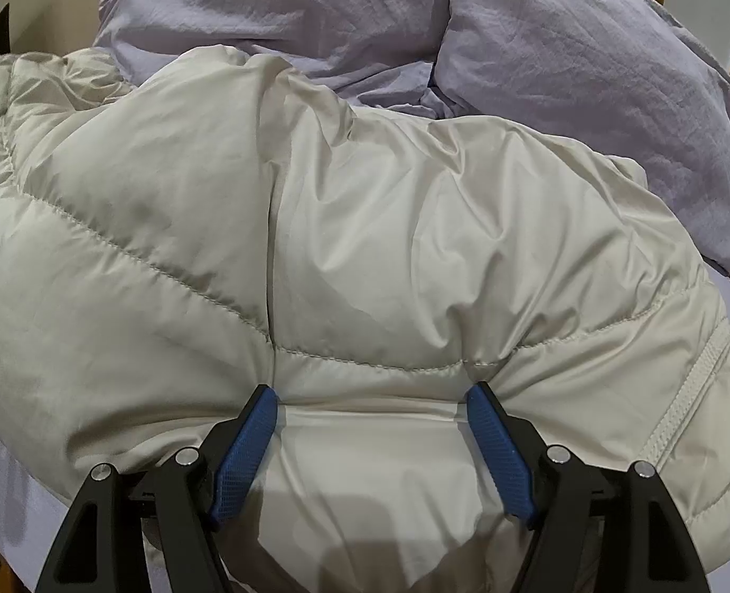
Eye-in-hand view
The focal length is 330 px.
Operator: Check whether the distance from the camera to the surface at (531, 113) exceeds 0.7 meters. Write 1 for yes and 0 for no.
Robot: 0
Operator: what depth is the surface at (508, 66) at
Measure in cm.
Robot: Close to 26.7 centimeters.
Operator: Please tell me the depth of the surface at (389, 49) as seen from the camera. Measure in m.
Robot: Approximately 0.318 meters.
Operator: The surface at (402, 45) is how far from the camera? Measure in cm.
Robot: It's 31.6 centimeters away.
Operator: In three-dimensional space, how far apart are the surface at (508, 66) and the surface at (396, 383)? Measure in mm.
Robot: About 360 millimeters.
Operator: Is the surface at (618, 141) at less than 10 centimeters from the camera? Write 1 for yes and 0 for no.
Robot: 0
